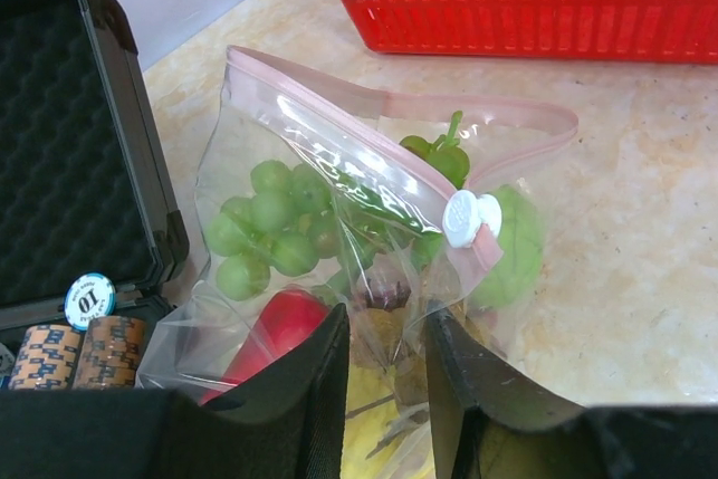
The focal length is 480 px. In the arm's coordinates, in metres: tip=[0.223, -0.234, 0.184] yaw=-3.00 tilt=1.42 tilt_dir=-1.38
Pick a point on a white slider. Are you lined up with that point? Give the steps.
White slider: at (470, 219)
Going straight down, the gripper lands at: (463, 424)
Gap right in the image ~ 0.029 m
Gap up in the image ~ 0.017 m
Image right, in the arm's axes = (cos(yaw), sin(yaw)) = (cos(-3.00), sin(-3.00)) = (-0.990, -0.141)
Image up, in the arm's axes = (-sin(yaw), cos(yaw)) = (0.141, -0.990)
Move = gap right * image right + gap up * image up = 0.029 * (-0.990, -0.141) + 0.017 * (0.141, -0.990) = (-0.026, -0.021) m
New position = tip + move = (0.223, -0.234) + (-0.026, -0.021) = (0.197, -0.255) m
Length of the move = sqrt((-0.026)**2 + (-0.021)**2) = 0.033 m
Lined up (within 0.02 m)? 0.033 >= 0.02, so no
